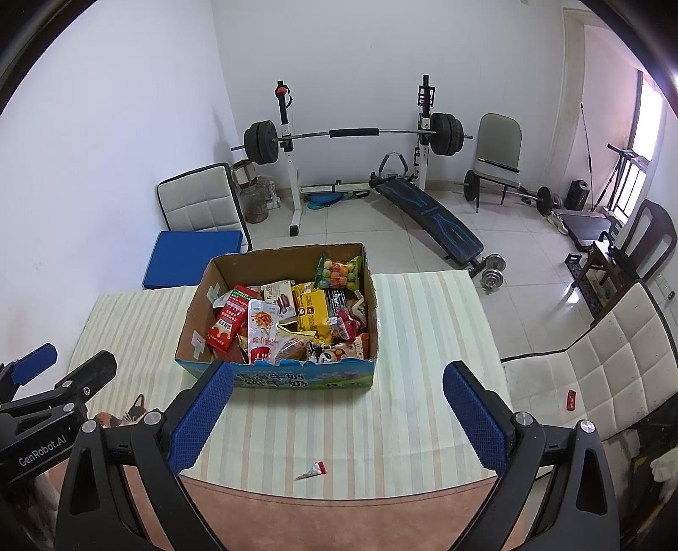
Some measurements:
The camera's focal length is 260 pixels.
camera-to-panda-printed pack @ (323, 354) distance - 428 mm
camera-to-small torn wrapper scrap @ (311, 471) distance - 341 mm
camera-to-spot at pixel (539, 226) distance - 1842 mm
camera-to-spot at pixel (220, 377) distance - 97 mm
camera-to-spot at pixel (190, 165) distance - 1239 mm
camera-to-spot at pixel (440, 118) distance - 1390 mm
